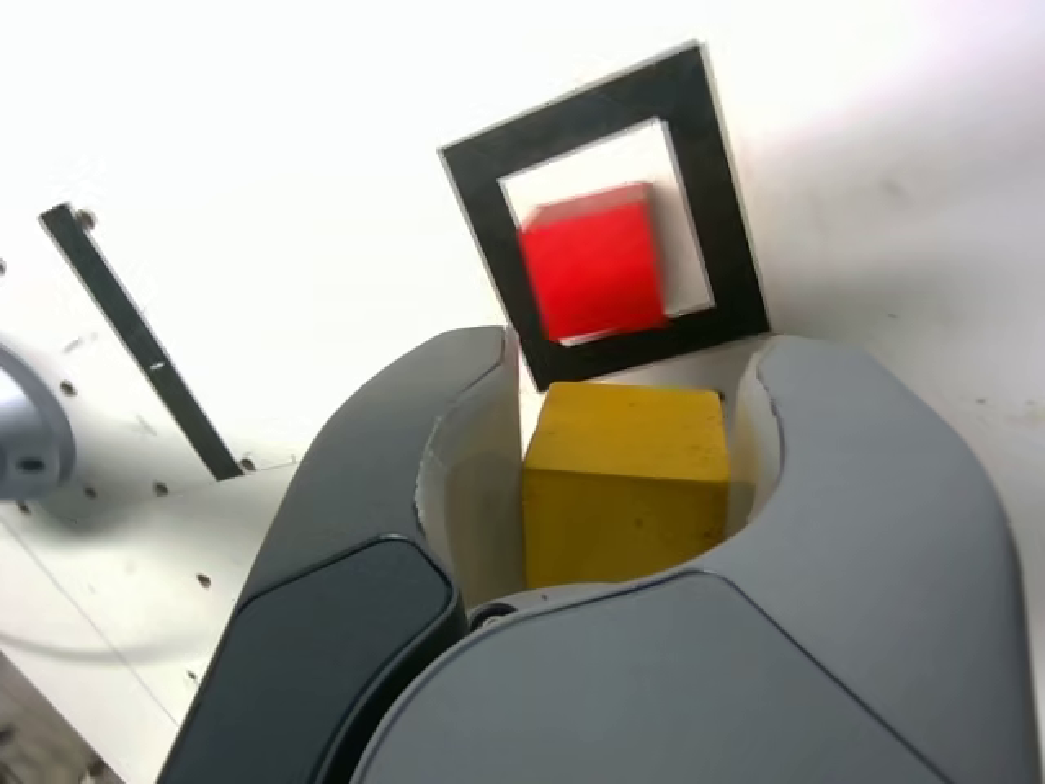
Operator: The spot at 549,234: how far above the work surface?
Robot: It's 0.040 metres up.
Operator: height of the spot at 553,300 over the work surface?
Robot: It's 0.040 metres up.
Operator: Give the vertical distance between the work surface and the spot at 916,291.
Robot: It's 0.000 metres up.
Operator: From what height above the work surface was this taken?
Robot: It's 0.241 metres up.
